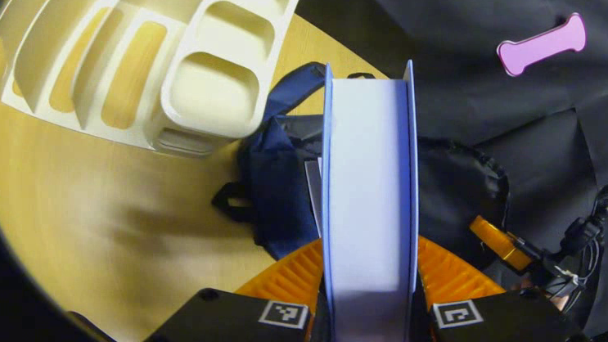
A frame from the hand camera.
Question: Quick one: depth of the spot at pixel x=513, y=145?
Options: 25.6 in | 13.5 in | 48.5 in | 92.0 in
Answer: 25.6 in

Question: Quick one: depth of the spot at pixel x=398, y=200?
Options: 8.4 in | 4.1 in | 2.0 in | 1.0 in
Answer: 4.1 in

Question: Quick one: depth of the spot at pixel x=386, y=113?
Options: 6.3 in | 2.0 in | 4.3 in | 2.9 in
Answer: 4.3 in

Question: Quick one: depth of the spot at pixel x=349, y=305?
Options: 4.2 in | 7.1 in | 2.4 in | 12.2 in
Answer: 4.2 in

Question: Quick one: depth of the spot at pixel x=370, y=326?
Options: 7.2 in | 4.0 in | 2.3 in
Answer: 4.0 in

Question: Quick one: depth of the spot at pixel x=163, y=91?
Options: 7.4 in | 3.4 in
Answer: 7.4 in

